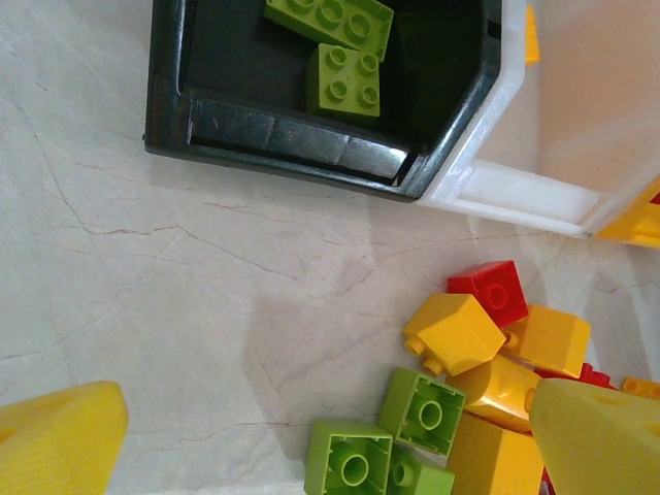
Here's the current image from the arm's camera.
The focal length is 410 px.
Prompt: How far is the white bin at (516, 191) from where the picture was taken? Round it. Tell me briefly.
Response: The estimated depth of the white bin at (516, 191) from the camera is 20 cm.

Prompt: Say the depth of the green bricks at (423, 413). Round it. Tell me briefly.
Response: In this image, the depth of the green bricks at (423, 413) is roughly 20 cm.

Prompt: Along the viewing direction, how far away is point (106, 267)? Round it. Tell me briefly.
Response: Point (106, 267) has a depth from the camera of 16 cm.

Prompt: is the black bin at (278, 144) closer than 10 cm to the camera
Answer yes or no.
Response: No.

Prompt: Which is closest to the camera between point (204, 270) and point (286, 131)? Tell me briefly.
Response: Looking at point (204, 270) and point (286, 131), the camera sits closer to point (286, 131).

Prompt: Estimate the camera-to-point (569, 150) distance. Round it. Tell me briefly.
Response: The distance between the lens and point (569, 150) is 24 cm.

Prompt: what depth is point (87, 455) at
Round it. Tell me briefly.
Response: Looking through the camera, point (87, 455) is about 8 cm away.

